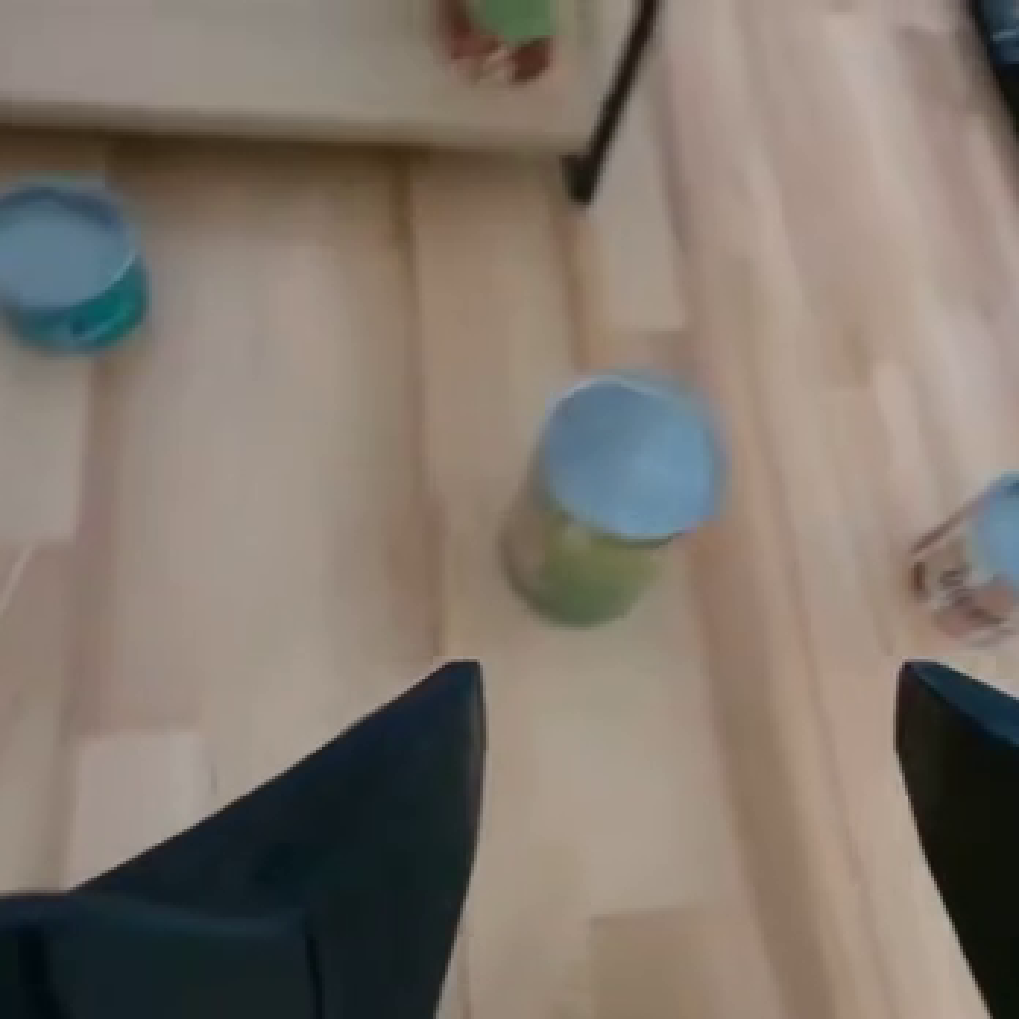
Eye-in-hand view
For a two-finger grasp, how wide is the silvery lid at pixel <631, 440>? Probably around 6.5 centimetres.
I want the one farther from the camera, the can at pixel <51, 244> or the silvery lid at pixel <631, 440>. The can is more distant.
